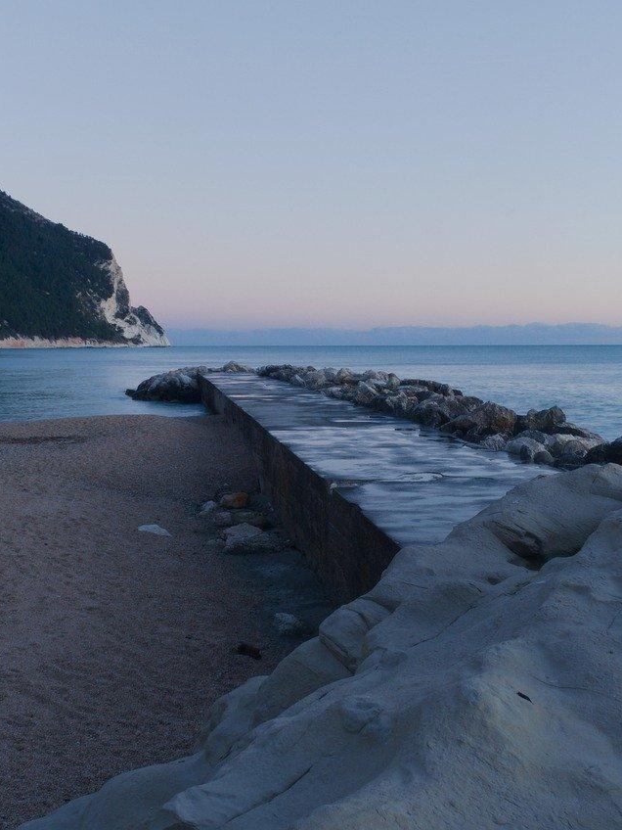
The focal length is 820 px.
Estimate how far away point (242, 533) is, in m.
6.973
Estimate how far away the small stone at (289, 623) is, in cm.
496.9
